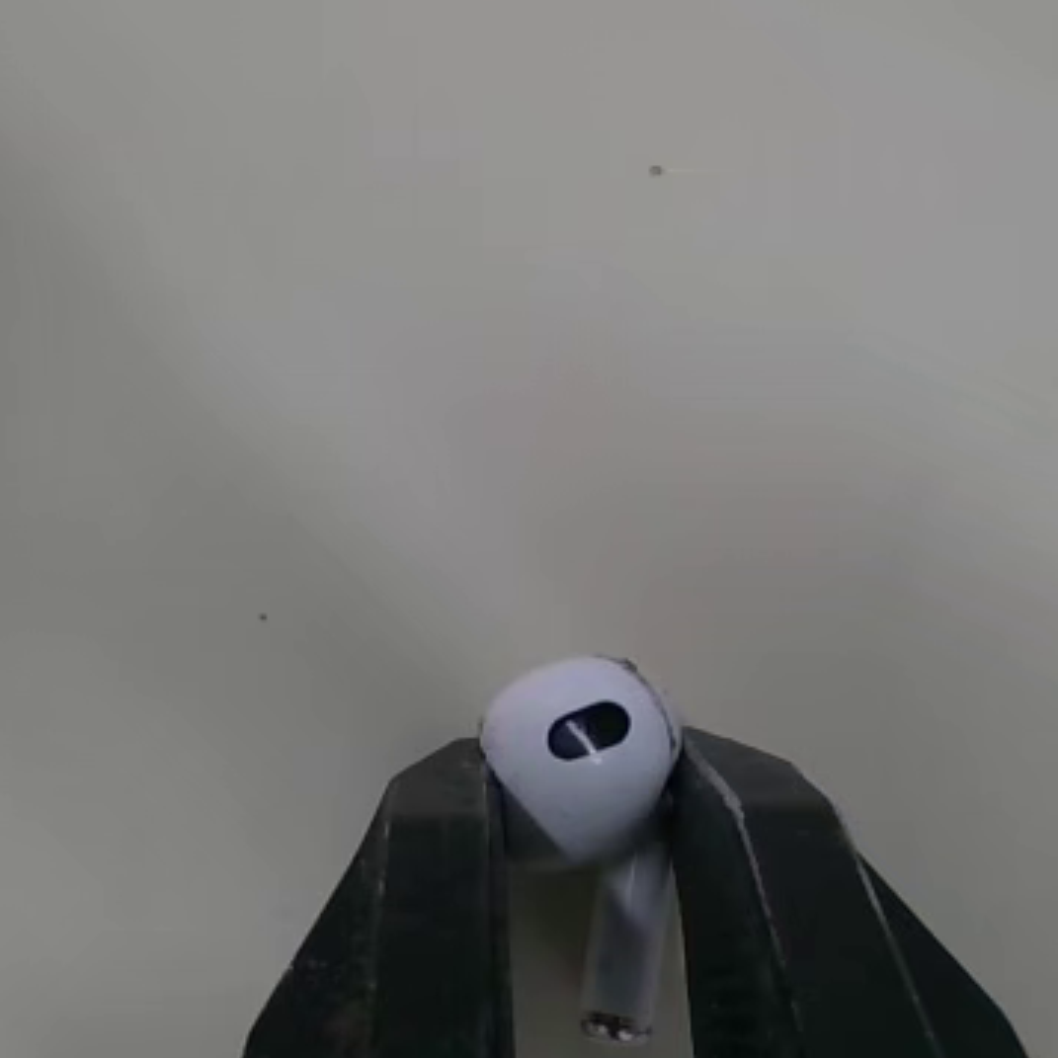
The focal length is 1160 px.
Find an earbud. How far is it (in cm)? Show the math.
Pixel: (579, 733)
Edge pixels: (559, 665), (657, 998)
Span in the image = √((657 − 559)² + (998 − 665)²) = 347 px
Actual span ≈ 2.8 cm
Distance = focal length × actual span ÷ span in the image = 1160 × 2.8 ÷ 347 = 9.4 cm
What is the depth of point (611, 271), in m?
0.12
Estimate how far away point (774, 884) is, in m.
0.07
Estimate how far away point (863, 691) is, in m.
0.11
